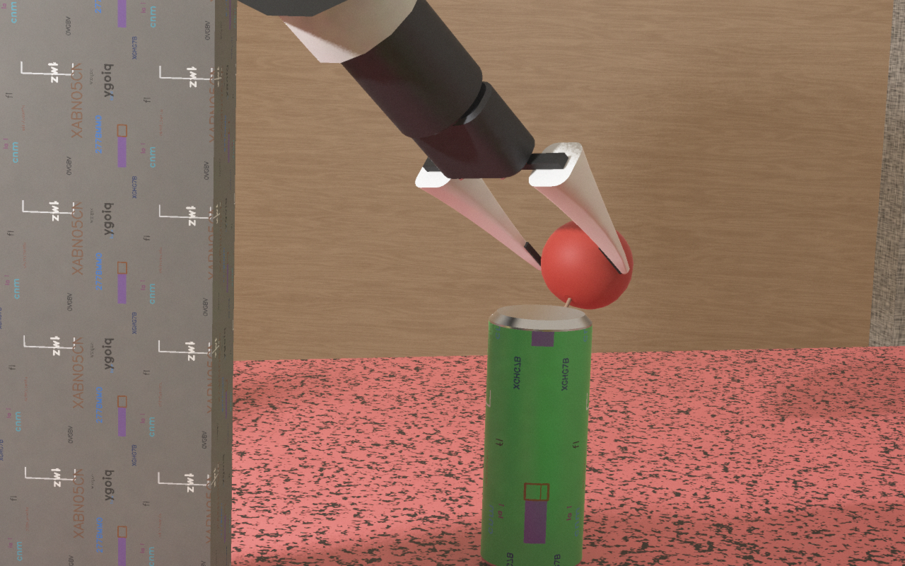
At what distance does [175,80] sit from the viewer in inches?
25.99

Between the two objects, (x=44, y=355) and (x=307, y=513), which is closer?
(x=44, y=355)

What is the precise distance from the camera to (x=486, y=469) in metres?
0.861

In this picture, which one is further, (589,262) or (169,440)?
(589,262)

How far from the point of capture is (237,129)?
10.968 ft

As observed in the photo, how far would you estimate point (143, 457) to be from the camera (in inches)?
26.98

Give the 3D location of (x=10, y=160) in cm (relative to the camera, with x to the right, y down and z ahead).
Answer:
(-17.6, -4.9, 66.8)

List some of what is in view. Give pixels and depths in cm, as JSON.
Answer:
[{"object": "can", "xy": [536, 436], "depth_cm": 83.9}]

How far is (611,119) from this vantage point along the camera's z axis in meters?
3.242

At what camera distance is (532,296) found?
3.316m

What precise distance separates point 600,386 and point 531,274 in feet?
6.594

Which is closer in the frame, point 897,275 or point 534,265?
point 534,265

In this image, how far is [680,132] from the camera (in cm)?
322.8

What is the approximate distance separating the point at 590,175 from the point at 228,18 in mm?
354

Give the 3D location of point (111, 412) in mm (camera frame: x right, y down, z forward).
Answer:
(-139, 53, 683)

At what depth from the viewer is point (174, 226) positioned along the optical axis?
66.9cm

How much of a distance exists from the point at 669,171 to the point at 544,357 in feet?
8.044

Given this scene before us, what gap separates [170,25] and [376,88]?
0.293 m
